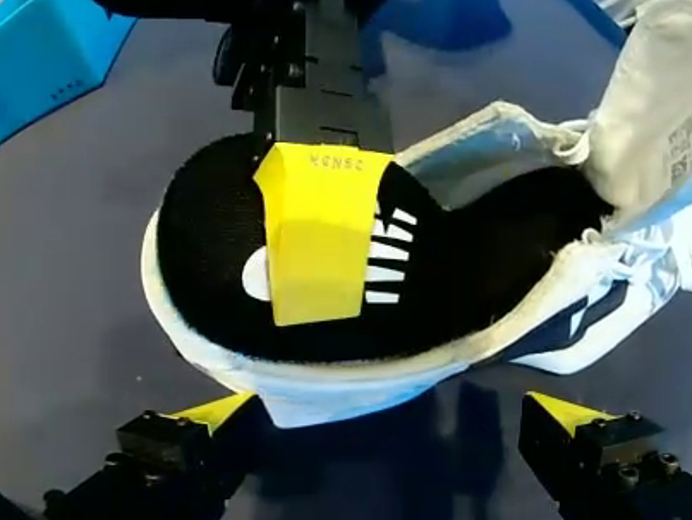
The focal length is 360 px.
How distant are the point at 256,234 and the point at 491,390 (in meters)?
0.153

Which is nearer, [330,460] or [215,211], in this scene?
[215,211]

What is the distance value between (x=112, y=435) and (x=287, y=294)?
192mm

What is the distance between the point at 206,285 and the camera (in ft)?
0.246

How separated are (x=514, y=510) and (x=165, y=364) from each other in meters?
0.211

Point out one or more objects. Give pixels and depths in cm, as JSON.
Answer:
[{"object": "insole", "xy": [210, 244], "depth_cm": 7.6}]

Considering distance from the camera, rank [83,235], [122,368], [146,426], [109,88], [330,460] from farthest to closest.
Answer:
[109,88]
[83,235]
[122,368]
[330,460]
[146,426]

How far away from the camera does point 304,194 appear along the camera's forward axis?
2.76 inches

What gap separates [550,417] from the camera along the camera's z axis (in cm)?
7.7

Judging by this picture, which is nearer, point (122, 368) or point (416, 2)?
point (122, 368)

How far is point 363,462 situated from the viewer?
16.4 cm

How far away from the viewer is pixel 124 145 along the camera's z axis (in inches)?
9.96

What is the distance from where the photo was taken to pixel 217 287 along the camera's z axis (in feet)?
0.248

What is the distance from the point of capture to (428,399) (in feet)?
0.570

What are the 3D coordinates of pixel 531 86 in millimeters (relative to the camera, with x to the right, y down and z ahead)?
(154, -150, 255)

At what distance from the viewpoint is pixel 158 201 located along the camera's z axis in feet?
0.749

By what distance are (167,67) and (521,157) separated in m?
0.333

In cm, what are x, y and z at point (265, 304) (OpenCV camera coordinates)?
(-1.8, 1.0, 8.0)
